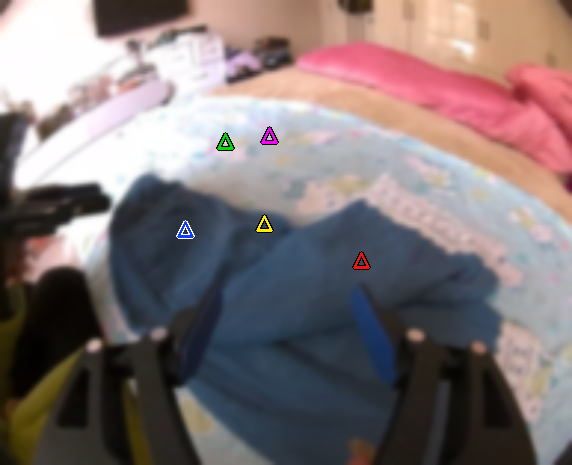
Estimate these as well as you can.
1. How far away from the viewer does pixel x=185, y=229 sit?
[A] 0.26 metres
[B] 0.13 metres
A
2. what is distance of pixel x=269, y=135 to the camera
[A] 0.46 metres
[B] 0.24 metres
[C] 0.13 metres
A
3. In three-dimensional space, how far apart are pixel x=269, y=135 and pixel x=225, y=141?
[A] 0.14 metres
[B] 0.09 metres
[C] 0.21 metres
B
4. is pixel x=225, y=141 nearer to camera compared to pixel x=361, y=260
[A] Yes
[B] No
B
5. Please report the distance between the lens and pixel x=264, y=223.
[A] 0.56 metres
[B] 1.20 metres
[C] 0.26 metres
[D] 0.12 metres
C
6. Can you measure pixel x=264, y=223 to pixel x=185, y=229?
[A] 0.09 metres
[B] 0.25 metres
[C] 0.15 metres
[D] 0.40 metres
A
